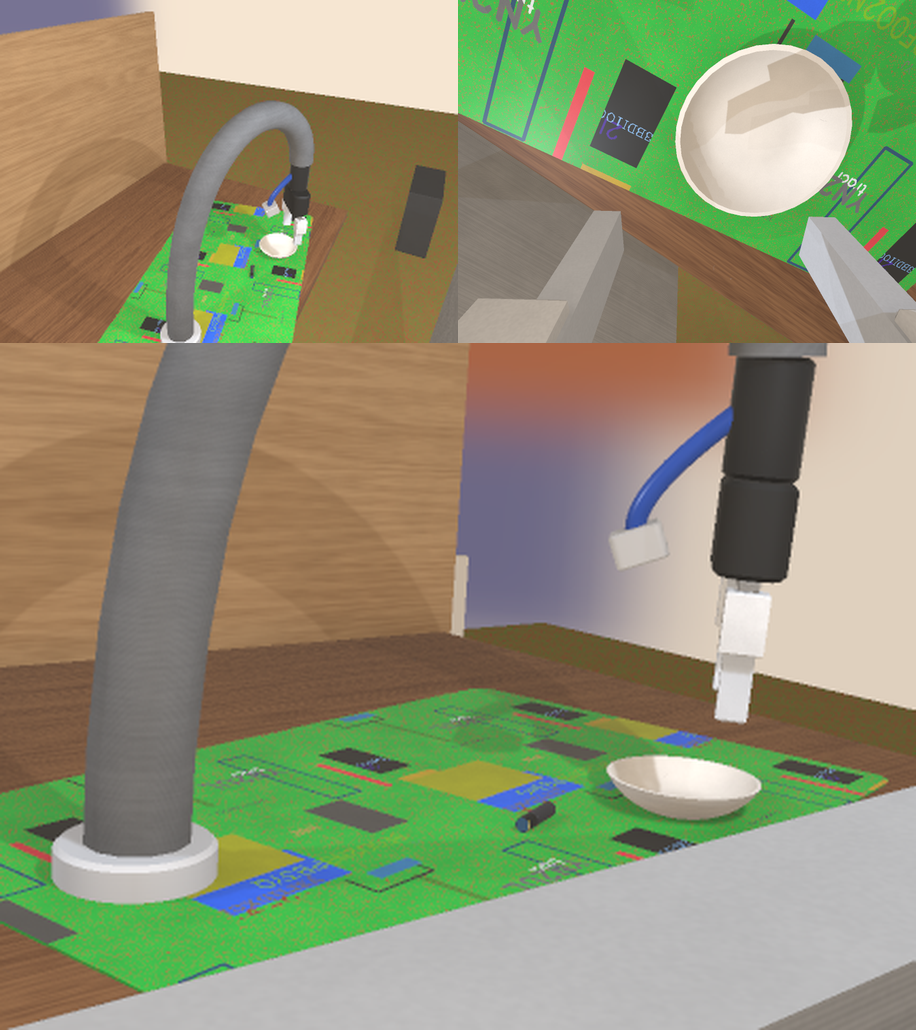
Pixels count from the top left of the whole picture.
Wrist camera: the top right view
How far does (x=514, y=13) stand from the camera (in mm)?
150

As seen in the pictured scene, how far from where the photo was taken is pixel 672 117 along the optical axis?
0.174 m

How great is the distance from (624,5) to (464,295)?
50.3 centimetres

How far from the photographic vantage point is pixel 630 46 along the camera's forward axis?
0.157m

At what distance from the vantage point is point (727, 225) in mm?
207

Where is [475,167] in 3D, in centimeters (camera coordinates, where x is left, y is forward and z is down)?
(50.0, 59.5, -1.0)

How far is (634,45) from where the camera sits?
6.18 inches

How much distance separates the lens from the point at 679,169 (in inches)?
7.42

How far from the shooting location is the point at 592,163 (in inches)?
7.30

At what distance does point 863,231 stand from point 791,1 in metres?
0.184

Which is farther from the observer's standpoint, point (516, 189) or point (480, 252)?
point (516, 189)

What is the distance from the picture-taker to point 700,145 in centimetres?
17.3

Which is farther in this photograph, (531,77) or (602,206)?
(602,206)

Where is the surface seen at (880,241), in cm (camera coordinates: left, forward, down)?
(-16.5, 21.5, 6.0)

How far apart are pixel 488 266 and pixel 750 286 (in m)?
0.480

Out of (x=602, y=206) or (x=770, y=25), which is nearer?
(x=770, y=25)

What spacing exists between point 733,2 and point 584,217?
69.7cm
